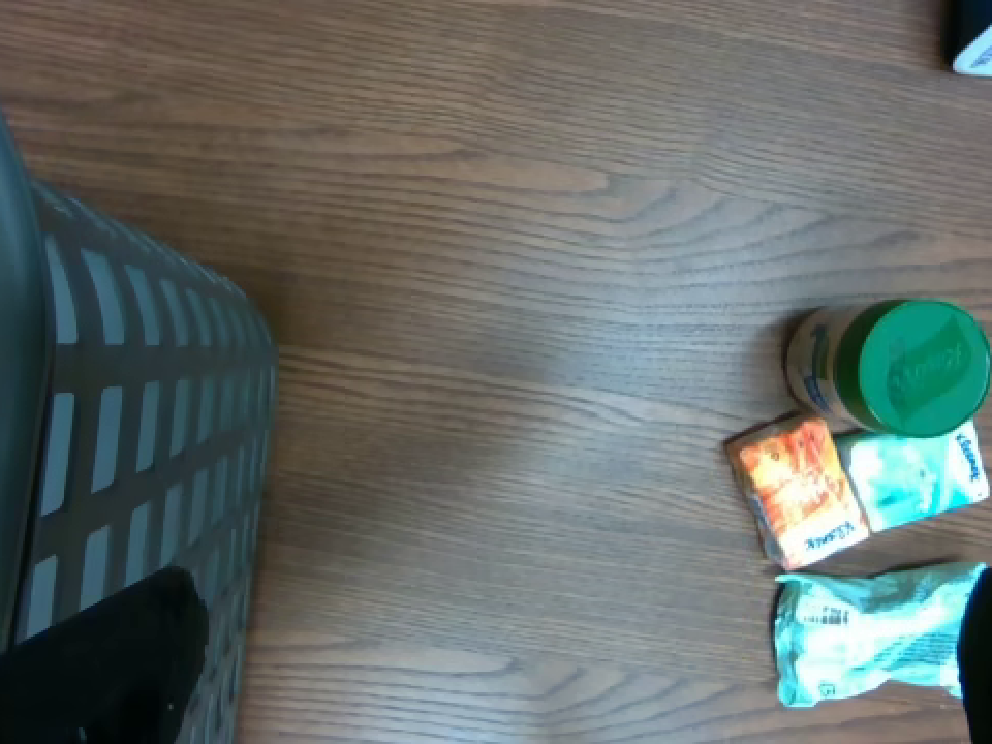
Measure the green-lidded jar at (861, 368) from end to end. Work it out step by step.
Real size ≈ 9.8 cm
Edge pixels: (786, 368), (990, 368)
Size in pixels = 990 - 786 = 204 px
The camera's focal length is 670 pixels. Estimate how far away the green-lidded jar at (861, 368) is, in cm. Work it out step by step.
Depth = focal length × real size / size in pixels = 670 × 9.8 / 204 = 32.2 cm
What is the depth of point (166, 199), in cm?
36.6
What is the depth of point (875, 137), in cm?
38.7
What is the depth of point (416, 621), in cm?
38.8
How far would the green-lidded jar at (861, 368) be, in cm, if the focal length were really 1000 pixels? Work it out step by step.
Depth = focal length × real size / size in pixels = 1000 × 9.8 / 204 = 48.0 cm
